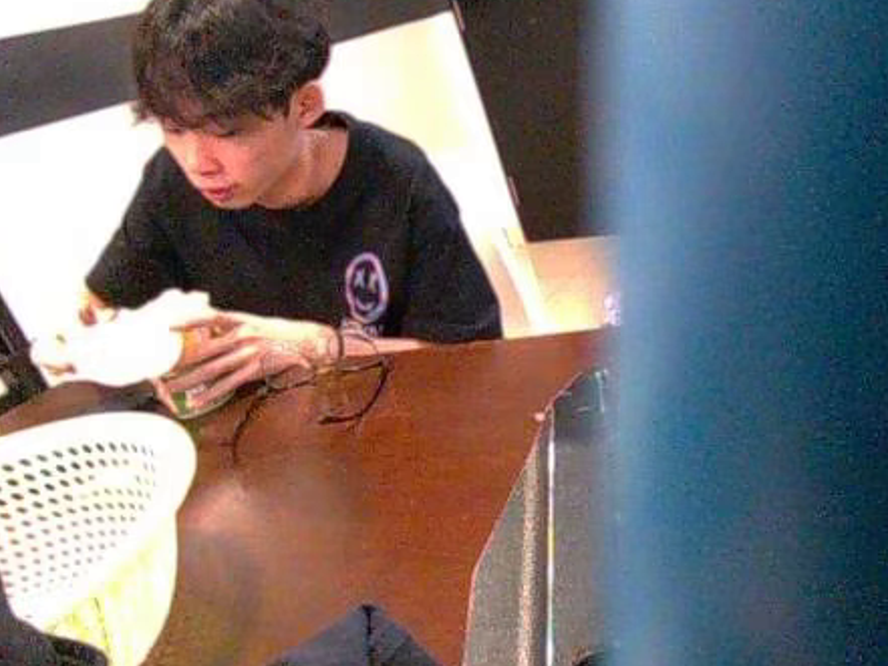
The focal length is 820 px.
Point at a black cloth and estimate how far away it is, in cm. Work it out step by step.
Position in the image: (379, 252)
Opposite edges: (132, 199), (467, 236)
Apparent size = √((467 - 132)² + (236 - 199)²) = 337 px
Physical size ≈ 38.7 cm
Depth = focal length × physical size / apparent size = 820 × 38.7 / 337 = 94.2 cm
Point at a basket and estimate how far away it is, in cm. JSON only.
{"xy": [69, 502], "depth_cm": 56.6}
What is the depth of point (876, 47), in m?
0.059
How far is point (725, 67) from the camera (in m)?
0.092
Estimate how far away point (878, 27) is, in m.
0.061
